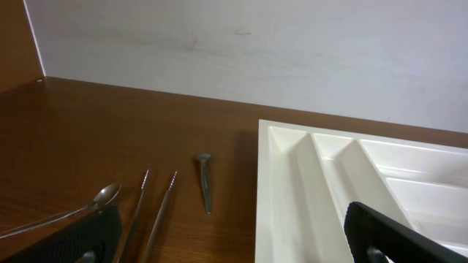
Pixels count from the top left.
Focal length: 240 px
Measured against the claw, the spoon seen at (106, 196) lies left.
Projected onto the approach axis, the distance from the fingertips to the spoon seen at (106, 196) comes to 16.5 cm.
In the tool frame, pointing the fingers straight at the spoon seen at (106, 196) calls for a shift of 16.5 cm left and 13.5 cm down.
